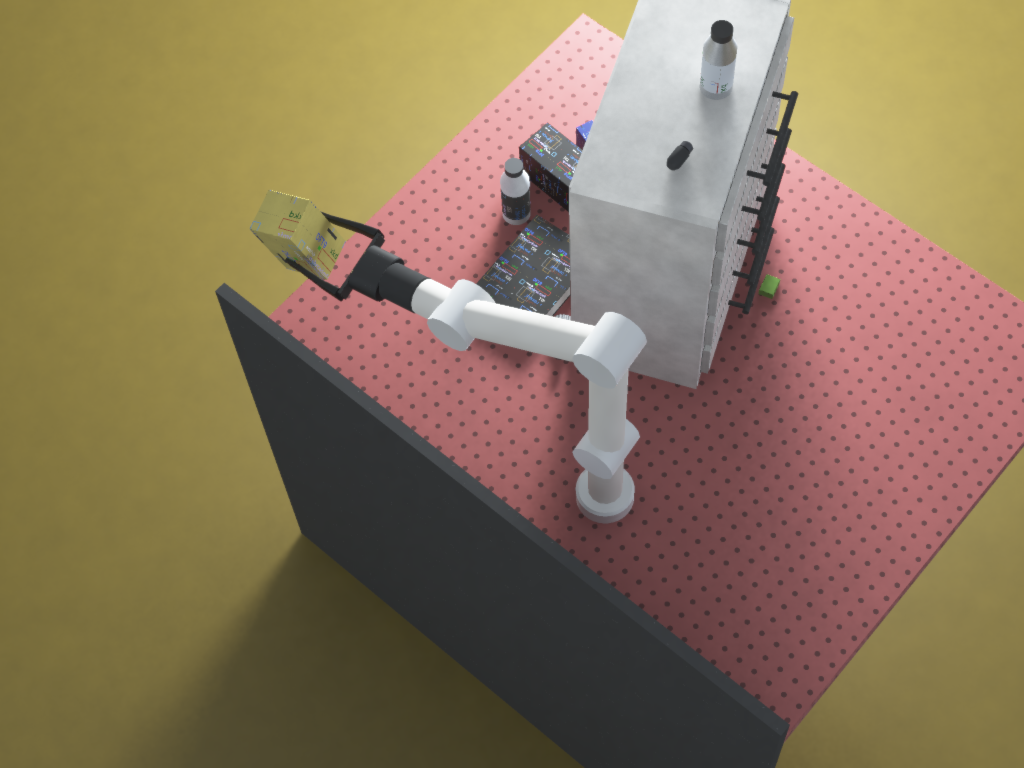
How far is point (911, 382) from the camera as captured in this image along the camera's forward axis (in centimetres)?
284.9

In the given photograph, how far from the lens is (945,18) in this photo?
4.157 metres

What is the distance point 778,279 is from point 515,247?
1.395 feet

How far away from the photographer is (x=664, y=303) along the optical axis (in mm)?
2655

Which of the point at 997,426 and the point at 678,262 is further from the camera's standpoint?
the point at 997,426

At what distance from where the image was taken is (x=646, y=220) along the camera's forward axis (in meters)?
2.475

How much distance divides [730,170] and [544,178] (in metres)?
0.569

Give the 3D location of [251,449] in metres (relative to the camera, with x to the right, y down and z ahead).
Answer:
(-0.531, 0.133, 3.720)

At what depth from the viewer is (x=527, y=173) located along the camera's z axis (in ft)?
9.949

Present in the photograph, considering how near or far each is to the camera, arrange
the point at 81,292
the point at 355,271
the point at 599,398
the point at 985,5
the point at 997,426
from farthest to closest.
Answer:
1. the point at 985,5
2. the point at 81,292
3. the point at 997,426
4. the point at 355,271
5. the point at 599,398

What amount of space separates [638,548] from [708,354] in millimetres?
317

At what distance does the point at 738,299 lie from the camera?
2928 millimetres

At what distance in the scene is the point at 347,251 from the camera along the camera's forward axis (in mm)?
2995

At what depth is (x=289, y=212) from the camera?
261.6 centimetres

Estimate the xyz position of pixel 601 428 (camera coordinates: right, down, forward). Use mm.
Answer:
(123, 61, 2508)

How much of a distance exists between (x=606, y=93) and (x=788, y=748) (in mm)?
1430

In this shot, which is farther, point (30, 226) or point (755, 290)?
point (30, 226)

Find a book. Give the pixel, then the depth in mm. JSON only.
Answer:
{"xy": [532, 270], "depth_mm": 2930}

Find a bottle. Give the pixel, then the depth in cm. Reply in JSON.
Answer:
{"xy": [515, 192], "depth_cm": 292.0}
